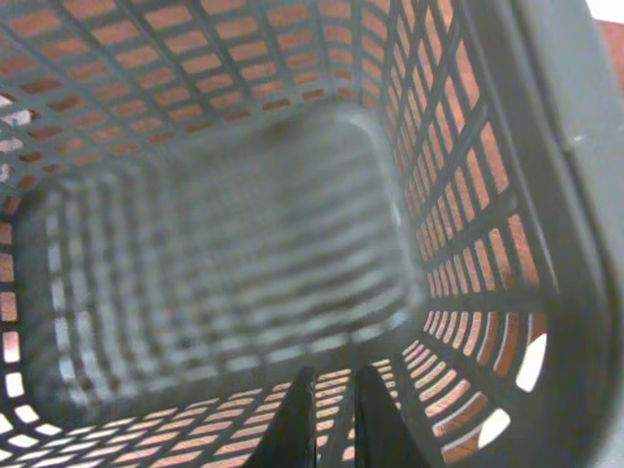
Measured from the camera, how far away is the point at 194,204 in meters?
0.399

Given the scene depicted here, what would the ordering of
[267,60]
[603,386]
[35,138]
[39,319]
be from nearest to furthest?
[603,386] < [267,60] < [35,138] < [39,319]

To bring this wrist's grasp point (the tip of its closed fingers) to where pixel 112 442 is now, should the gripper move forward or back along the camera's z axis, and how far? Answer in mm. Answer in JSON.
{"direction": "forward", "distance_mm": 199}

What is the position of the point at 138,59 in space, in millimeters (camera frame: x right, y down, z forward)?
(-121, -123, 303)

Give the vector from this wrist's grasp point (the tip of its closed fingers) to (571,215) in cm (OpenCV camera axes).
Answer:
(6.4, -4.0, 1.4)

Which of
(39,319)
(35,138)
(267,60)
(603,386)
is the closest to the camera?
(603,386)

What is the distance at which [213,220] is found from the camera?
39.3 centimetres

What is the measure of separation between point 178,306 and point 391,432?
34.6 centimetres

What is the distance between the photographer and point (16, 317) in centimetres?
38.9

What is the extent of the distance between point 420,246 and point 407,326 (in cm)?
6.7

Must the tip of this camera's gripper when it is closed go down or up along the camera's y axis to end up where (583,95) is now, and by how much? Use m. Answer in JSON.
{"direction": "up", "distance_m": 0.072}

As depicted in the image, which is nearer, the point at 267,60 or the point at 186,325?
the point at 267,60

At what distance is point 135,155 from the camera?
1.349 feet

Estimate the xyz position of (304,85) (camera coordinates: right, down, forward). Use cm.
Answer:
(-0.5, -12.9, 36.5)

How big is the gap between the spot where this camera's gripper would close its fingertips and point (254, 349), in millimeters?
282

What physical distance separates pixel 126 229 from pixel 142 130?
94 mm

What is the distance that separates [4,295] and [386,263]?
1.097 ft

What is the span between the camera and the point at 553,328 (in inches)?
4.89

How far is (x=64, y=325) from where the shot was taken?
0.399 m

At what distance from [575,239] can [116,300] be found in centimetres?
38.3

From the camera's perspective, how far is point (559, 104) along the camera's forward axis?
0.356 feet

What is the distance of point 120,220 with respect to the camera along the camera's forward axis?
1.344ft

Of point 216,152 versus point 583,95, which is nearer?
point 583,95

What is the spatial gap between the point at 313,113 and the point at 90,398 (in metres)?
0.322

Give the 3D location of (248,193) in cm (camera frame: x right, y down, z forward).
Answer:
(-5.7, -3.7, 39.1)

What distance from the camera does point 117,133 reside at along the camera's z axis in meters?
0.376

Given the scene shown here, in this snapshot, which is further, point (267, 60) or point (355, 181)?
point (355, 181)
